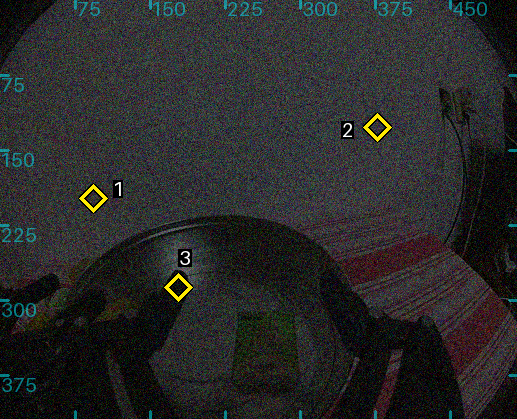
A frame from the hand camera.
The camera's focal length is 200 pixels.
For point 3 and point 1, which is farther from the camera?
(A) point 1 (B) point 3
(A) point 1
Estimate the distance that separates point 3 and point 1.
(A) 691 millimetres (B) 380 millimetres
(B) 380 millimetres
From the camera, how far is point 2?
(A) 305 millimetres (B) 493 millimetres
(A) 305 millimetres
